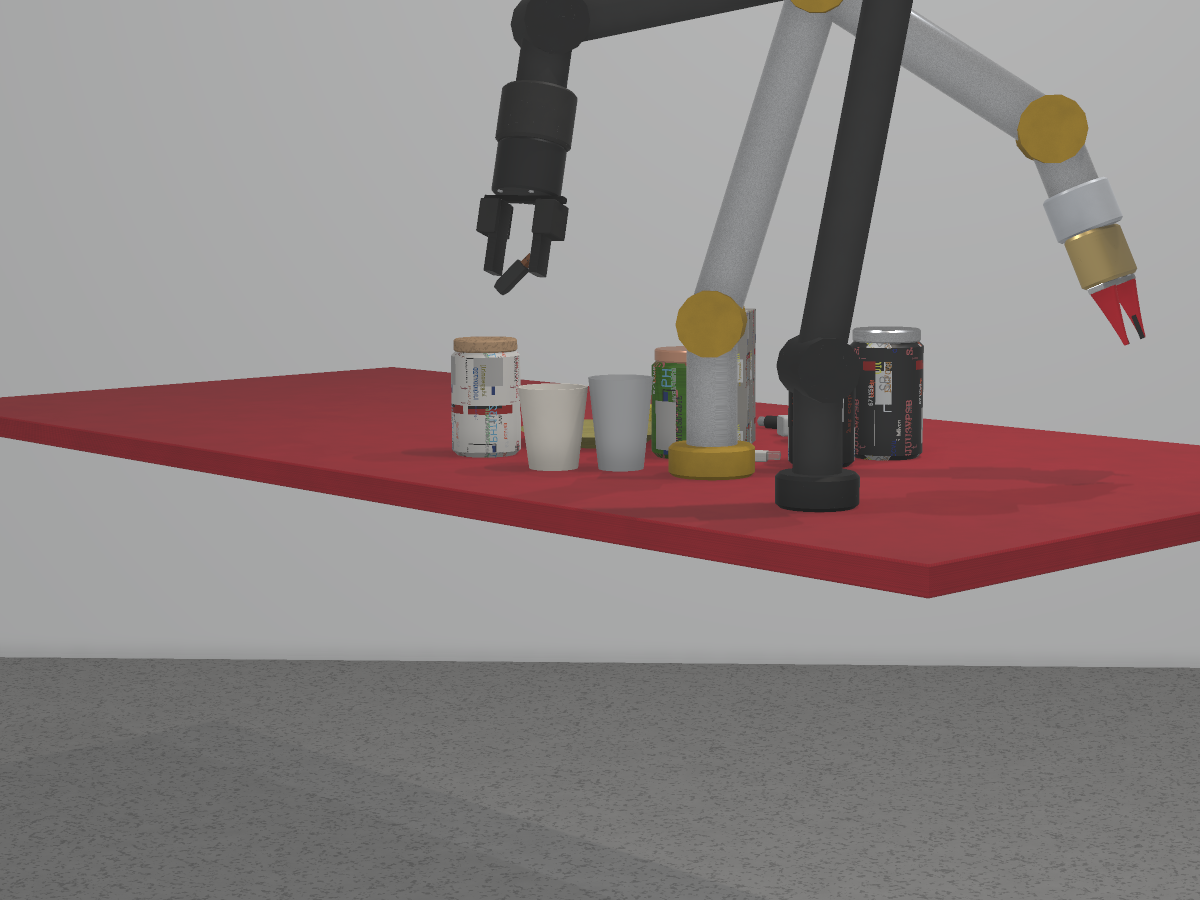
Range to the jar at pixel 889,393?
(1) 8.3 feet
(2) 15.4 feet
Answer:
(1) 8.3 feet
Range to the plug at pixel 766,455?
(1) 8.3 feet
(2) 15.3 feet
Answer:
(1) 8.3 feet
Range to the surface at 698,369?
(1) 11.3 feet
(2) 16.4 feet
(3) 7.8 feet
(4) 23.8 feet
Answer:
(3) 7.8 feet
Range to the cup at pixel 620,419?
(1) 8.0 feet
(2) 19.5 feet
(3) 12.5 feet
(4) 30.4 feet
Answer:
(1) 8.0 feet
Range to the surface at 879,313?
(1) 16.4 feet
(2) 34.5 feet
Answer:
(1) 16.4 feet
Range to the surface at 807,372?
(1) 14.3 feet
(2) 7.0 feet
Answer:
(2) 7.0 feet
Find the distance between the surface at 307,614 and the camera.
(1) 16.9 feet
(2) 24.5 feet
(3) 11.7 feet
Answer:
(1) 16.9 feet
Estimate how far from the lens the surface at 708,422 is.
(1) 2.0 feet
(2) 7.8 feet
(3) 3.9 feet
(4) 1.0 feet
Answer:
(2) 7.8 feet
